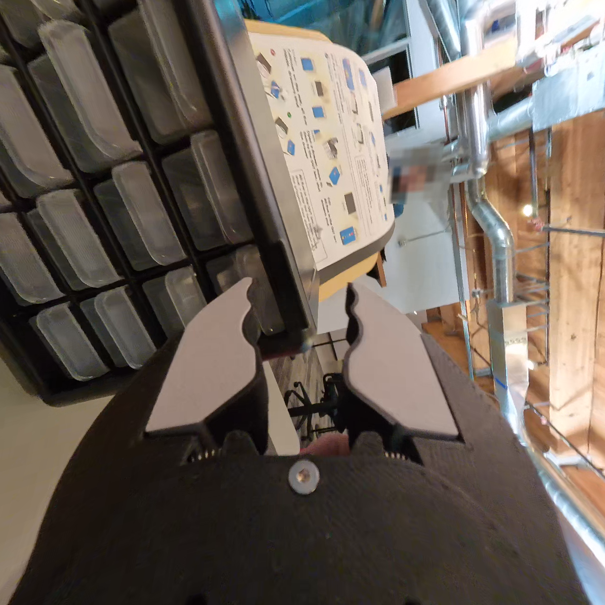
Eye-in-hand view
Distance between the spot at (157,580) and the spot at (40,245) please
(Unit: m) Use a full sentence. The spot at (157,580) and the spot at (40,245) sit about 0.2 metres from each other.
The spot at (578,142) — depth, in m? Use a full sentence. Seen from the camera, the spot at (578,142) lies at a depth of 2.2 metres.
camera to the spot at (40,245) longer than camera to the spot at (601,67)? No.
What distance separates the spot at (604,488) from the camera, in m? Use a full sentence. Seen from the camera, the spot at (604,488) lies at a depth of 3.0 metres.
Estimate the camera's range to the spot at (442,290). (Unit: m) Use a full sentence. From where the picture was taken, the spot at (442,290) is about 4.7 metres away.
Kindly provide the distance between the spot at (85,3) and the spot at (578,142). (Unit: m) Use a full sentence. Going straight from the spot at (85,3) to the spot at (578,142) covers 3.5 metres.
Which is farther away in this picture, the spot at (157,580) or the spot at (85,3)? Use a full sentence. Of the spot at (157,580) and the spot at (85,3), the one with the larger depth is the spot at (85,3).
